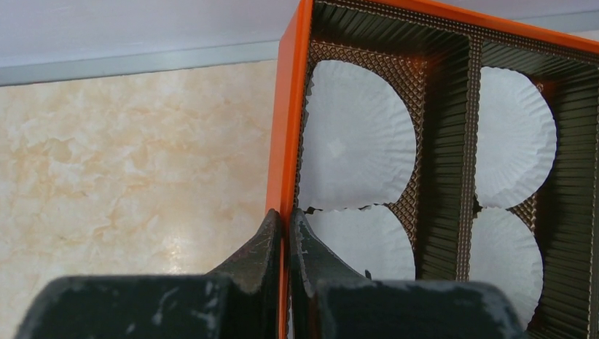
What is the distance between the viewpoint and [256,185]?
0.322 meters

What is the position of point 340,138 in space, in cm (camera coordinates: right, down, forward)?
(2.3, -1.8, 17.9)

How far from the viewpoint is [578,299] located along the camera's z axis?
188 millimetres

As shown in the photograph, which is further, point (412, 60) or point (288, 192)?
point (412, 60)

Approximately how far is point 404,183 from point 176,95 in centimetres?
26.2

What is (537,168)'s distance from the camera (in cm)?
19.7

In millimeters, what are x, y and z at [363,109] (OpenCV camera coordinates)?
(37, -35, 183)

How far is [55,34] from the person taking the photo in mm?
313

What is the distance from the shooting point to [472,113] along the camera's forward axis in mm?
176

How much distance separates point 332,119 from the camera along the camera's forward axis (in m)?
0.178

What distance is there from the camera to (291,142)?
140 mm

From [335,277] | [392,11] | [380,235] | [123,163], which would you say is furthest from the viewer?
[123,163]

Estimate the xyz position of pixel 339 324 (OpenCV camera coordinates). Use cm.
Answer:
(0.4, 1.5, 3.1)

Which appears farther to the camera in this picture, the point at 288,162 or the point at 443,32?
the point at 443,32

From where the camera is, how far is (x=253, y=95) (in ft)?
1.075

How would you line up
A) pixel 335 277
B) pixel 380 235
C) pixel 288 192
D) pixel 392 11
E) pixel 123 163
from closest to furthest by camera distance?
pixel 335 277
pixel 288 192
pixel 392 11
pixel 380 235
pixel 123 163

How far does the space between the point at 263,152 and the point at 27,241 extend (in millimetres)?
294

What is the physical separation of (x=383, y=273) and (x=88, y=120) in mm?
353

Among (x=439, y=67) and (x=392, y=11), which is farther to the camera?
(x=439, y=67)

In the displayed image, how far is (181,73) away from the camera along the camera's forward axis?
1.113 feet

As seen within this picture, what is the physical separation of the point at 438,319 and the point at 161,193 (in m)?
0.345

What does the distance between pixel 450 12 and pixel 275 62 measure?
19.3 centimetres

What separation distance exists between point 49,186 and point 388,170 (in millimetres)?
378
